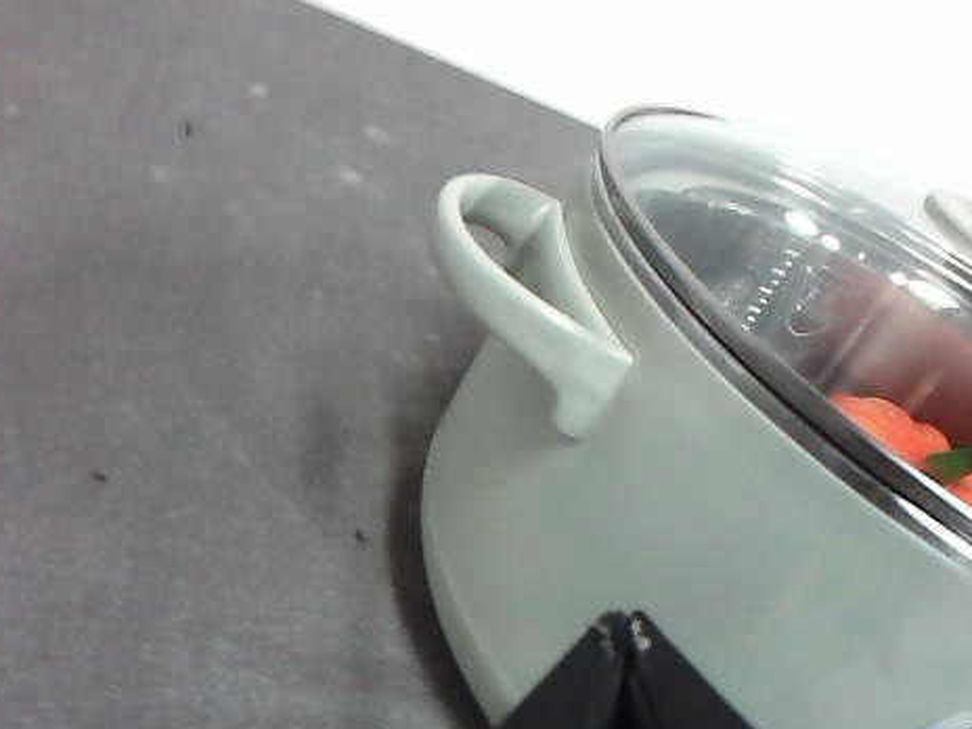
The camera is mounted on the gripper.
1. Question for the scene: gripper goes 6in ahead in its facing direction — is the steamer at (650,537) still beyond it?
No
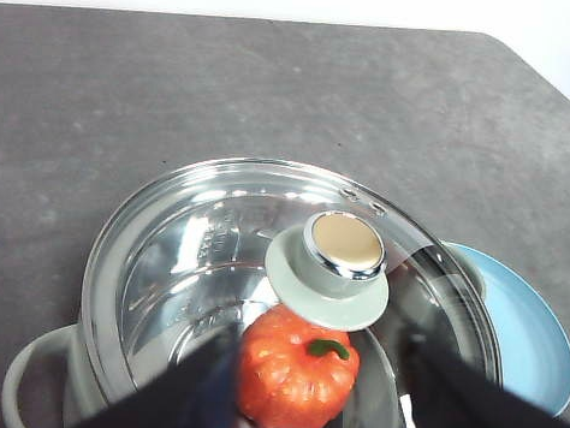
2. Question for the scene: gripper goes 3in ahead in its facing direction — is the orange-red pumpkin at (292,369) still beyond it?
Yes
